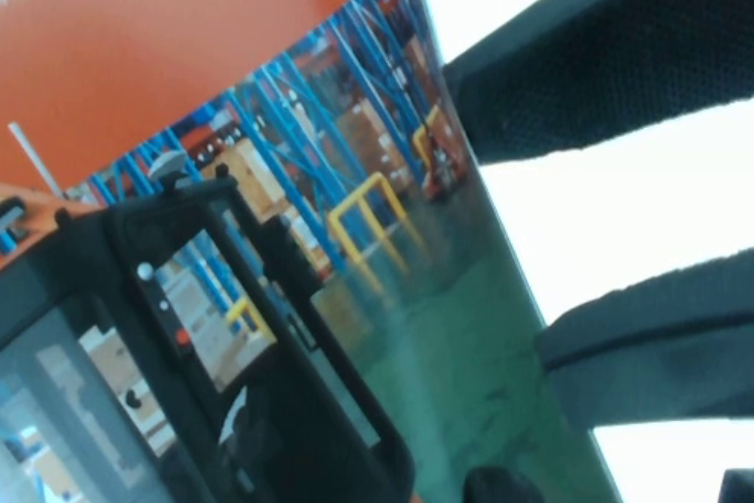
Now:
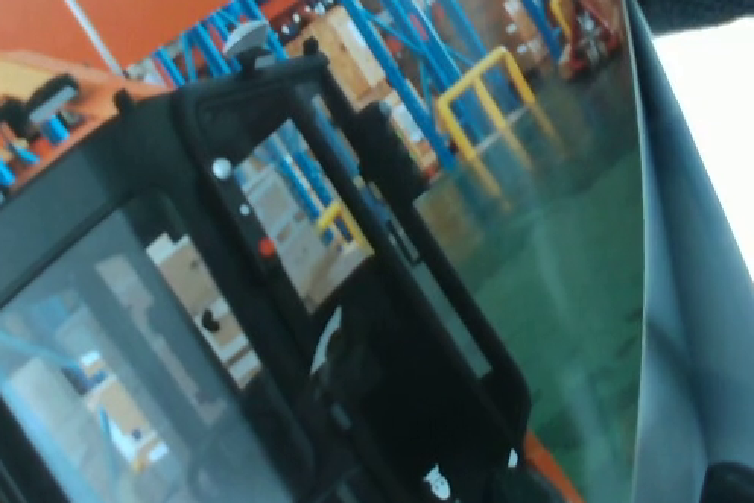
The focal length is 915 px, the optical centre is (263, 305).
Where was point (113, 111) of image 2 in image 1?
[54, 226]
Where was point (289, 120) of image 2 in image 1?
[203, 231]
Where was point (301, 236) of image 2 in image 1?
[212, 327]
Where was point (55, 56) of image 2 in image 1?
[6, 183]
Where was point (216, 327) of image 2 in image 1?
[138, 404]
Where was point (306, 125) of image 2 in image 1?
[218, 234]
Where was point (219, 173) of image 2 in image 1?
[143, 276]
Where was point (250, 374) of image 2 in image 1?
[166, 444]
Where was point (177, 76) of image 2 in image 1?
[108, 197]
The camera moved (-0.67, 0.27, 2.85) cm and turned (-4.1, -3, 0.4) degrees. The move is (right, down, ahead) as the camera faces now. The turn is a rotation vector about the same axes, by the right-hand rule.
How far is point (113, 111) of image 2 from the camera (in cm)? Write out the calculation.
Same point in image 1: (54, 226)
Lens distortion: small
Corrected for the turn = (54, 226) rotated by (4.1, 3, -0.4) degrees = (102, 162)
Parallax in y = 162 − 111 = 51 px
Pixels from centre = 162 − 305 = -143 px
Depth = (focal length × move down − pixels from centre × move ahead) / parallax = (915 × 0.27 − (-143) × 2.85) / 51 = (247.05 − (-407.55)) / 51 = 654.6 / 51 = 12.8 cm
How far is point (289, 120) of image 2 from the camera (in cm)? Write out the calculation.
Same point in image 1: (203, 231)
Lens distortion: small
Corrected for the turn = (203, 231) rotated by (4.1, 3, -0.4) degrees = (250, 165)
Parallax in y = 165 − 120 = 45 px
Pixels from centre = 165 − 305 = -140 px
Depth = (focal length × move down − pixels from centre × move ahead) / parallax = (915 × 0.27 − (-140) × 2.85) / 45 = (247.05 − (-399)) / 45 = 646.05 / 45 = 14.4 cm
